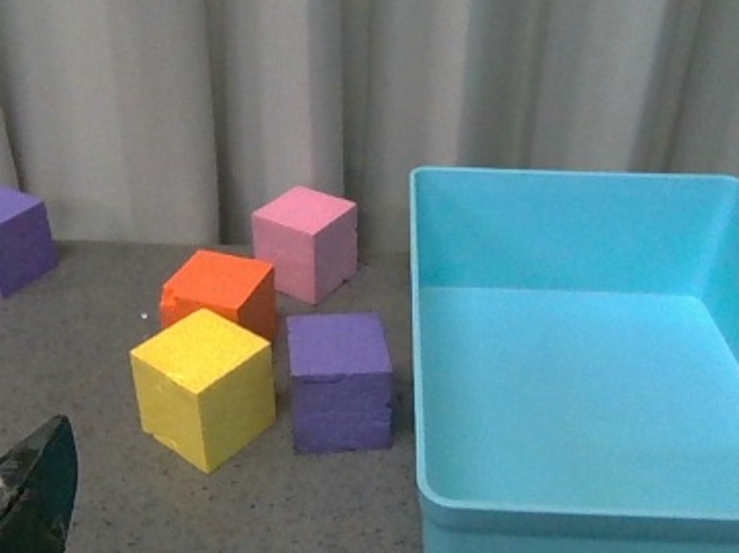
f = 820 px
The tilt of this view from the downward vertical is 59 degrees.
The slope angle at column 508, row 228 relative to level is 86 degrees.
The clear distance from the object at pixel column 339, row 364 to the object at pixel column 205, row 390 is 0.4 in.
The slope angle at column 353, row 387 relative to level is 89 degrees.
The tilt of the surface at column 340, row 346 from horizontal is 1 degree.
